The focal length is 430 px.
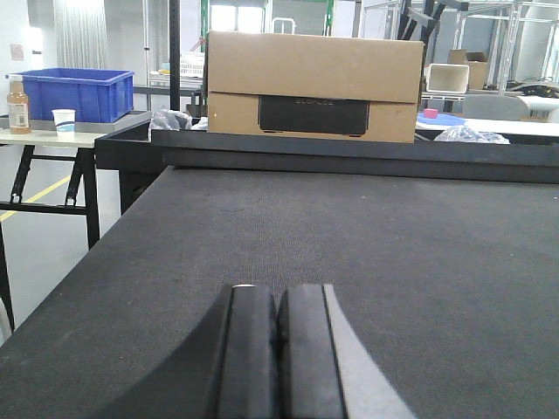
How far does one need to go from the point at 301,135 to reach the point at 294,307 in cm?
85.9

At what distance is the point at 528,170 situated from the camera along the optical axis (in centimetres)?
95.7

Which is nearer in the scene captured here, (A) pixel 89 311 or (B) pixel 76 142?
(A) pixel 89 311

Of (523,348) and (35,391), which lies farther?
(523,348)

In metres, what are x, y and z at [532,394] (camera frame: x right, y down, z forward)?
(0.195, 0.152, 0.322)

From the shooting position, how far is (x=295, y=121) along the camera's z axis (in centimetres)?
93.6

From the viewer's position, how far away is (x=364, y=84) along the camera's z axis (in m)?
0.926

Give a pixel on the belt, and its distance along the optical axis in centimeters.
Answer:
[349, 227], 64.5 centimeters

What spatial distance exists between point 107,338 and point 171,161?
1.986 ft

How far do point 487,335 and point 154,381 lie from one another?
0.398 metres

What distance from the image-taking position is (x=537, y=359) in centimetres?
36.4

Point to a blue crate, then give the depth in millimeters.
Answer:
[74, 95], 1375 millimeters

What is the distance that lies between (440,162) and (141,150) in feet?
2.606

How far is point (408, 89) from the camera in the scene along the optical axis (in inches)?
36.68

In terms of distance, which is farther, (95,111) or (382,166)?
(95,111)

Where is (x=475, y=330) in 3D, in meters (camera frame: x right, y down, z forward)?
(0.190, 0.129, 0.402)

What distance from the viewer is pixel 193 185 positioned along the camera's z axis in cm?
83.1

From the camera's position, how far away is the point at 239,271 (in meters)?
0.494

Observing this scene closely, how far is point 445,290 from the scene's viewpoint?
0.473 meters
